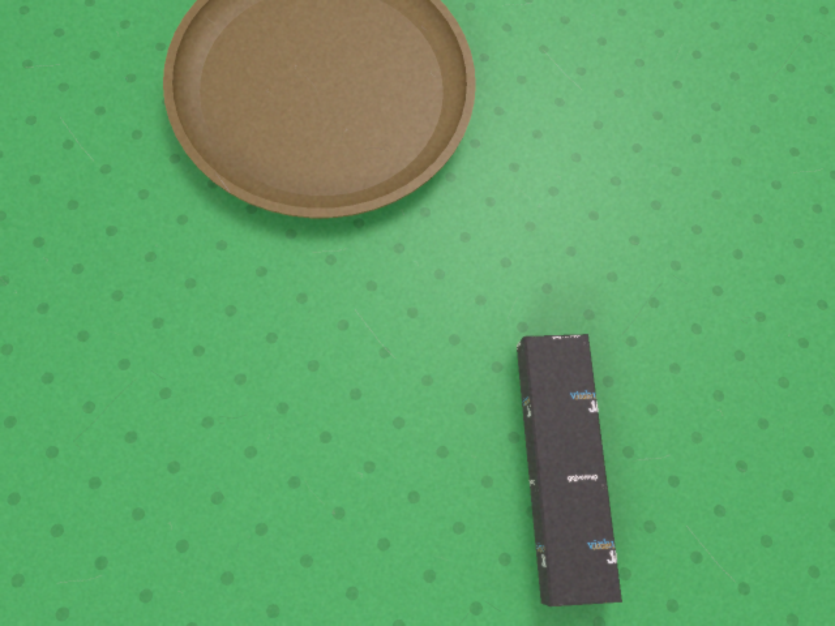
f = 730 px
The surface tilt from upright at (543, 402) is 90 deg.
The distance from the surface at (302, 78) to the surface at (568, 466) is 196 mm.
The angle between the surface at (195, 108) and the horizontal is 23 deg.
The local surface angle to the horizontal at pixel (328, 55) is 0 deg.
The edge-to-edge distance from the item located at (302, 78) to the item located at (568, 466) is 74 mm.
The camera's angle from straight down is 18 deg.
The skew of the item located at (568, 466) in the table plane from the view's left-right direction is 87 deg.
